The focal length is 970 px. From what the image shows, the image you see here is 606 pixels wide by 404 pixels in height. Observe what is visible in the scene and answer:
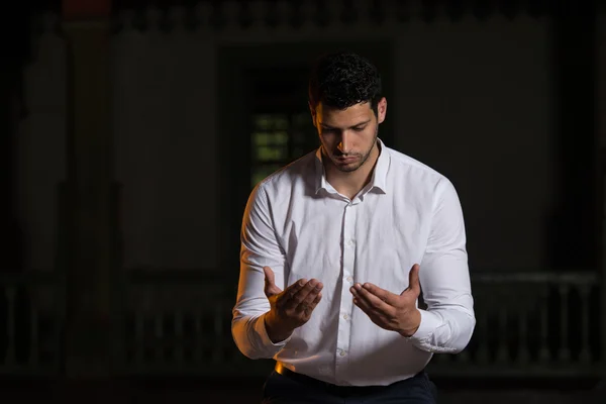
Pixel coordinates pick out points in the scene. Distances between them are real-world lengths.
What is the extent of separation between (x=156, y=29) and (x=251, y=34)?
1030mm

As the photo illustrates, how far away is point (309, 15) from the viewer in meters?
9.27

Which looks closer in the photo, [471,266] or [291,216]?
[291,216]

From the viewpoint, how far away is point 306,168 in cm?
307

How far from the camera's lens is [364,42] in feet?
31.2

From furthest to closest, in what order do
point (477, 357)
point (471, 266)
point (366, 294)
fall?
point (471, 266)
point (477, 357)
point (366, 294)

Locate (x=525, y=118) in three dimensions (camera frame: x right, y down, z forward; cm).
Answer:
(221, -83, 962)

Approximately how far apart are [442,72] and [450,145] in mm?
743

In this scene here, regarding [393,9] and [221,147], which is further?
[221,147]

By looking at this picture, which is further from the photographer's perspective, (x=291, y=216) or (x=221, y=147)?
(x=221, y=147)

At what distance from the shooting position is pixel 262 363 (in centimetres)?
768

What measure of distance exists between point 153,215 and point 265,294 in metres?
7.34

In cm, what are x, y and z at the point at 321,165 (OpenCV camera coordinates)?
(6, -11, 302)

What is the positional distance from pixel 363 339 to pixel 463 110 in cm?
702

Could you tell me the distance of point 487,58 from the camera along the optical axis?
31.6 ft

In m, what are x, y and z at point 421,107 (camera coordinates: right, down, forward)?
(1.19, -0.94, 9.69)

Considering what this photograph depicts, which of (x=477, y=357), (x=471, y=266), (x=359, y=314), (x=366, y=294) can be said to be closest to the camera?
(x=366, y=294)

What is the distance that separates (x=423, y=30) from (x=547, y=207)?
215 centimetres

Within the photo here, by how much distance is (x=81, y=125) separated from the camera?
7.78 meters

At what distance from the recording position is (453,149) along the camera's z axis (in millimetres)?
9648

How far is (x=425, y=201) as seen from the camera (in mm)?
2918

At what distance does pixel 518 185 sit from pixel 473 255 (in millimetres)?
828

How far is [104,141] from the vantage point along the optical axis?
7.77m
